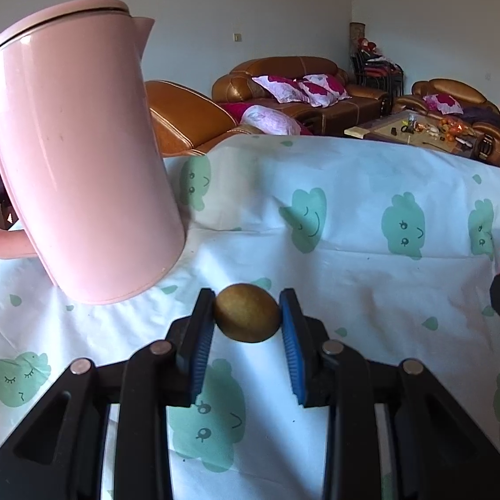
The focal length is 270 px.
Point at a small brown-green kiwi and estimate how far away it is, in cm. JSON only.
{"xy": [248, 314], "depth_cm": 10.3}
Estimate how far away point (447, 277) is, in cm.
17.4
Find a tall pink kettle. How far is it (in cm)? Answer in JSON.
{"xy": [57, 87], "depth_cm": 11.0}
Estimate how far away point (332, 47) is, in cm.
315.2
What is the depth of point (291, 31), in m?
2.59
